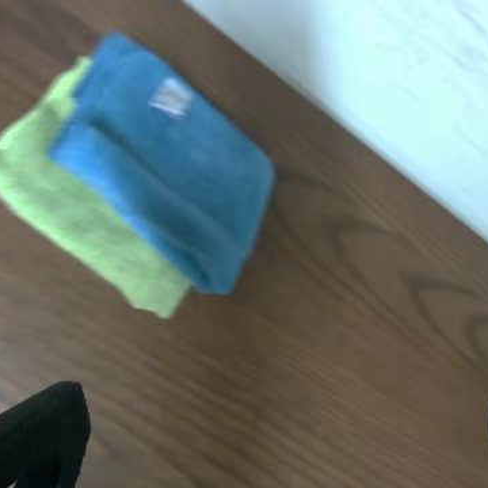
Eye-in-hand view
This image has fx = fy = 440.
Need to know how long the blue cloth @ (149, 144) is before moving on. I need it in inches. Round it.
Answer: 6 inches.
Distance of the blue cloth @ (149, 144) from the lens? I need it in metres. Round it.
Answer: 0.29 metres.
